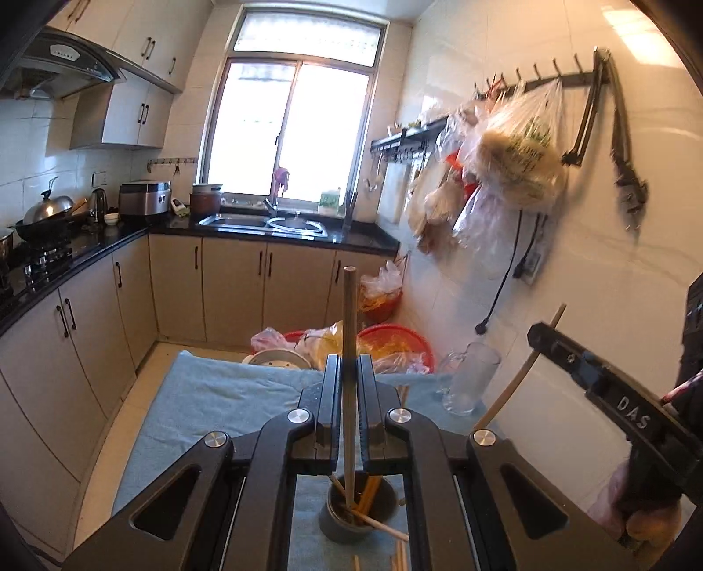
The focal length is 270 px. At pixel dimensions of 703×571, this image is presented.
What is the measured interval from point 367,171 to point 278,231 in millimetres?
805

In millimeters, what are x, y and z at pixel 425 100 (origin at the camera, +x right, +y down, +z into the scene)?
(429, -1080, 1197)

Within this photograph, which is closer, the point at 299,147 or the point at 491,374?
the point at 491,374

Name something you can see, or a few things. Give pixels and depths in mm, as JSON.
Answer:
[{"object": "blue cloth", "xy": [211, 403], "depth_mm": 418}, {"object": "dark utensil cup", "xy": [358, 514], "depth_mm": 232}]

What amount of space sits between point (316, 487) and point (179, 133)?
2136 millimetres

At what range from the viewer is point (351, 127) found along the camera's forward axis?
1.727 m

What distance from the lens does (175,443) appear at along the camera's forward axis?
31.5 cm

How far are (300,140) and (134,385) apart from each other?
1.927 m

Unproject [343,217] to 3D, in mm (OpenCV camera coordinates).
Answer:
(-46, -543, 1894)

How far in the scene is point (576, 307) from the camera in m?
0.433

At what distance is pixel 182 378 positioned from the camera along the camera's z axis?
44.8 cm

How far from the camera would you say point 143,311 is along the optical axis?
48.02 inches

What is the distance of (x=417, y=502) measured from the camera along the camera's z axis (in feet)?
0.152

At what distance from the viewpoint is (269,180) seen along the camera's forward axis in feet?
5.909

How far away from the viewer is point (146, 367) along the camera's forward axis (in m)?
1.228

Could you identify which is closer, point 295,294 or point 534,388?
point 534,388

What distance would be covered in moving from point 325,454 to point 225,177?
2102 mm

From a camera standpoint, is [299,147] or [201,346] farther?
[299,147]
